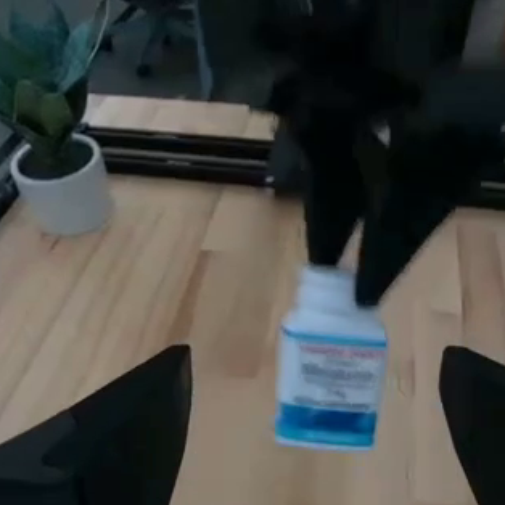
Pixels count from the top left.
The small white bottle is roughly 5 centimeters across.
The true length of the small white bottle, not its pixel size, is 8 centimeters.
